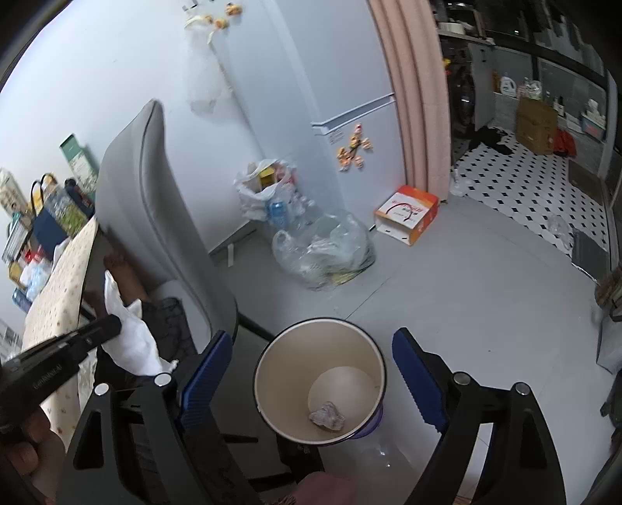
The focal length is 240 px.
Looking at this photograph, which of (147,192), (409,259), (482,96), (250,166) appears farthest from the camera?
(482,96)

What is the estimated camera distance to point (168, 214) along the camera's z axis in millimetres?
329

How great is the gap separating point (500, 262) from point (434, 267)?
32.1 cm

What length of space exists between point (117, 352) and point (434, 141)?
1131 mm

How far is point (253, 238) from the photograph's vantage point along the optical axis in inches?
53.05

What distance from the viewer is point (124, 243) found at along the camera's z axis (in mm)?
548

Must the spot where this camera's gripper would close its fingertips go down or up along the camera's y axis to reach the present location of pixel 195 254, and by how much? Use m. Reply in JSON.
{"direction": "up", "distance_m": 0.058}

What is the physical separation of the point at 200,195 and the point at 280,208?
484 millimetres

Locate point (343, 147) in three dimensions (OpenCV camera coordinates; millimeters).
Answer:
(115, -420, 765)

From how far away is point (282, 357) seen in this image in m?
0.472

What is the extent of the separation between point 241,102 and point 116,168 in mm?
698

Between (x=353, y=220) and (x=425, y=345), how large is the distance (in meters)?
0.496

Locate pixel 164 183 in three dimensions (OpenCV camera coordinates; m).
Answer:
(-0.240, -0.135, 0.320)

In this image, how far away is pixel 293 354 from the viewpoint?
491mm

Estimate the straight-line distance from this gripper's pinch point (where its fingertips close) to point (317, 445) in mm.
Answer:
299

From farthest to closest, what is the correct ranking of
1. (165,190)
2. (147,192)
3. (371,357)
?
(371,357) > (165,190) > (147,192)

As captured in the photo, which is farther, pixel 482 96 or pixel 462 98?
pixel 482 96

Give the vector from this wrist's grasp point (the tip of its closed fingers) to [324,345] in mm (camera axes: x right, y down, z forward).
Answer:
(29, 140, 384)

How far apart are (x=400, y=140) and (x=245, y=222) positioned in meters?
0.943

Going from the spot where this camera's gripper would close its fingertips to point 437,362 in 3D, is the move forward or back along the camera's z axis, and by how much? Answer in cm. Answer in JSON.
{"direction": "back", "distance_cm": 4.9}

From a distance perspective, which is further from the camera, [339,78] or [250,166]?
[250,166]

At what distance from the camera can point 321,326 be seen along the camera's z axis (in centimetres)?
45.7

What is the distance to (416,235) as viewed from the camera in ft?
3.209

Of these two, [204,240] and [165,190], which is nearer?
[165,190]

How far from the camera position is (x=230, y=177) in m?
1.128

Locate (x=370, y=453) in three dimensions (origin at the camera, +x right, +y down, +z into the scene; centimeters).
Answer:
(18.4, 58.0, 55.7)

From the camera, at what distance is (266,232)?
46.17 inches
